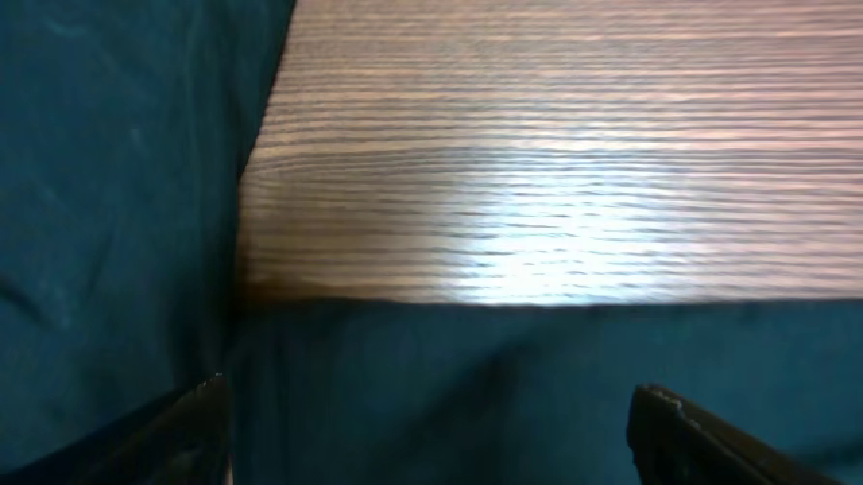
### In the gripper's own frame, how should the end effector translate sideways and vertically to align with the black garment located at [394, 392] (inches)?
left 0.5, then down 1.7

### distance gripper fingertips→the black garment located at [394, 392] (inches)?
2.6

